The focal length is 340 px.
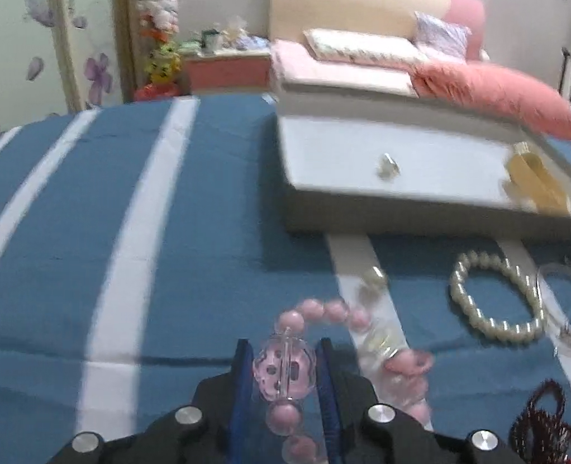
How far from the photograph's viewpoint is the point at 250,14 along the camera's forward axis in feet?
5.93

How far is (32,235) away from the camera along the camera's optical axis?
0.20 m

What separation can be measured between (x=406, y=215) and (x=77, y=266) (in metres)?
0.20

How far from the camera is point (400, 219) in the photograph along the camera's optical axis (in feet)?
0.67

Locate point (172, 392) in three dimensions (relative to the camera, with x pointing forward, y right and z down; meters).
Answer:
(0.133, -0.050, 0.069)

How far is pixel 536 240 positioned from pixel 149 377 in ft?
0.93

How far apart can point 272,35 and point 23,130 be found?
73.26 inches

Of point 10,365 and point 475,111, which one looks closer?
point 10,365

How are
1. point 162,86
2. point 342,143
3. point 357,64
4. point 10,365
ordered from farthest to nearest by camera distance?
point 162,86, point 357,64, point 342,143, point 10,365

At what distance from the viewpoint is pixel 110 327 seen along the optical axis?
0.507 feet

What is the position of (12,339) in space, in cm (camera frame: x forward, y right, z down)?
(14.0, -15.4, 5.5)

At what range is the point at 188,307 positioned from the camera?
0.17 meters

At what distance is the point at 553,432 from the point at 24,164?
0.47 metres

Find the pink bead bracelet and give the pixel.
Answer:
(286, 372)

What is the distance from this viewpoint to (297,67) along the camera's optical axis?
1.50 meters

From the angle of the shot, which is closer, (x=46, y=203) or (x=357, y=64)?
(x=46, y=203)

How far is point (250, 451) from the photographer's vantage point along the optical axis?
0.383ft

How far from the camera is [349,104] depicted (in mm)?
351

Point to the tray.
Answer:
(426, 193)
